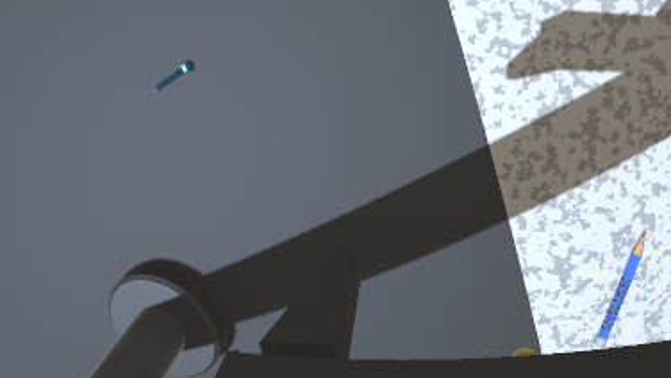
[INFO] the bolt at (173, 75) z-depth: 0.29 metres
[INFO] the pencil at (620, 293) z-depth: 0.29 metres
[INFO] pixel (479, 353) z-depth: 0.33 metres
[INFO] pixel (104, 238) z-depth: 0.35 metres
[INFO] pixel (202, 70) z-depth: 0.29 metres
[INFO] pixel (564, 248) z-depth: 0.29 metres
